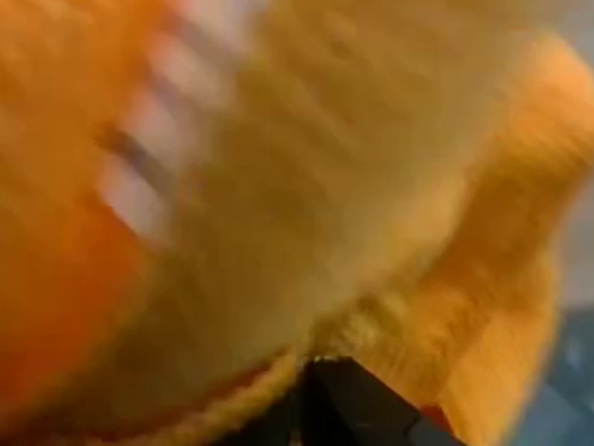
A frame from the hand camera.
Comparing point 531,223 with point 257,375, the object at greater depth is point 531,223.
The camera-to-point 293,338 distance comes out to 9 centimeters.
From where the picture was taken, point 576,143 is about 13 centimeters away.
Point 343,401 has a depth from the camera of 8 centimeters.
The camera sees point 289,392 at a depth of 8 centimeters.
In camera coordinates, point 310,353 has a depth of 9 centimeters.
